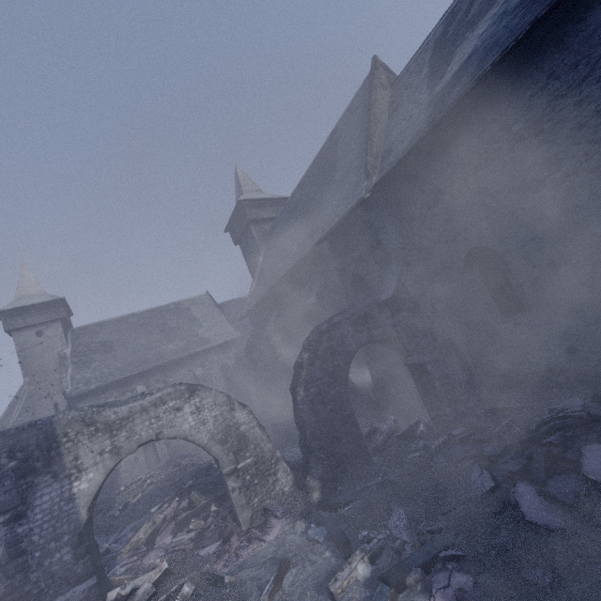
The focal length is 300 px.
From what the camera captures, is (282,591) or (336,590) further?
(282,591)

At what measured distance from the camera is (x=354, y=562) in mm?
4707

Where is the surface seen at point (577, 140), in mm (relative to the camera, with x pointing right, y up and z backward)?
(5292, 3053, -5730)

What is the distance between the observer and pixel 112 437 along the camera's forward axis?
6.93 metres

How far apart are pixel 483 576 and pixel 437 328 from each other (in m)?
5.82

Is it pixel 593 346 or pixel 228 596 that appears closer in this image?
pixel 228 596

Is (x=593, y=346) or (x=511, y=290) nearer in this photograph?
(x=593, y=346)

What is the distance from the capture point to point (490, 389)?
8.40m

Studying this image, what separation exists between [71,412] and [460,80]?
478 inches

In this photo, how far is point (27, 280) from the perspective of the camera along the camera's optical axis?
25641 millimetres

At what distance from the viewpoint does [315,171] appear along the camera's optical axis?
16.2 m

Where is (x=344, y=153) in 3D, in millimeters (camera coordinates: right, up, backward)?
(1845, 6209, -12695)

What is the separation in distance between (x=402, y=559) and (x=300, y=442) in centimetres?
387

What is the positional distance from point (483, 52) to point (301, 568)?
37.1 feet

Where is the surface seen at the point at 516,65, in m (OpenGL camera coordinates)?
(4.43, 4.83, -6.17)

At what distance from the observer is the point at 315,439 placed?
24.6 feet

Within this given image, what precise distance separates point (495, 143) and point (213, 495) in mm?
12655

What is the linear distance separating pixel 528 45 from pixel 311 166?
12367 millimetres

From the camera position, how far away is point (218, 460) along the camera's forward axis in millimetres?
7582

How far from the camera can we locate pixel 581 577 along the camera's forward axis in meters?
3.13

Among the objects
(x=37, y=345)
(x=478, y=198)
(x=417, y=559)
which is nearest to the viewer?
(x=417, y=559)

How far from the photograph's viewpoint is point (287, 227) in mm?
17797

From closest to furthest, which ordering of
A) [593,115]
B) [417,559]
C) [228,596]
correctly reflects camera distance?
[417,559] → [228,596] → [593,115]
